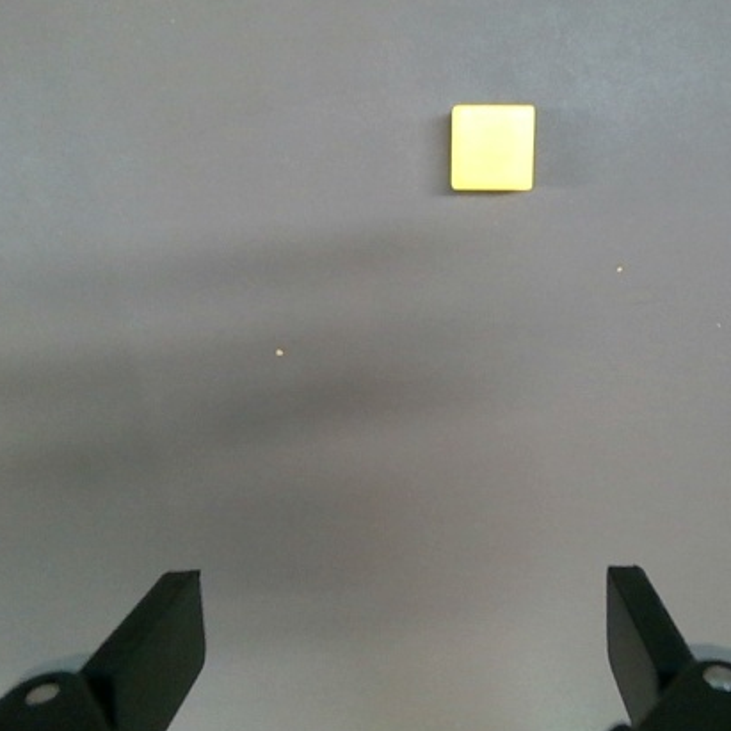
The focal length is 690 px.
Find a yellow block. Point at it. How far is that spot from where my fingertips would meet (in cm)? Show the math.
Where the fingertips would meet: at (405, 580), depth: about 16.4 cm
Yellow block: at (491, 136), depth: about 40.8 cm
Forward = object depth - fingertip depth = 40.8 - 16.4 = 24.4 cm
Right of the fingertips: about 3.5 cm
Down from the fingertips: about -17.5 cm
Distance = sqrt(forward^2 + right^2 + down^2) = sqrt(24.4^2 + 3.5^2 + (-17.5)^2) = 30.2 cm
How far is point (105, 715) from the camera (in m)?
0.110
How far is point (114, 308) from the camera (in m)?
0.488
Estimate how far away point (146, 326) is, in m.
0.490
